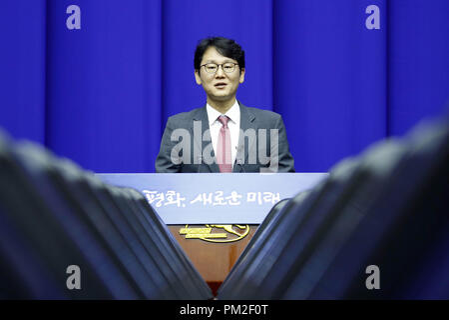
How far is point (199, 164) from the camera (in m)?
7.673
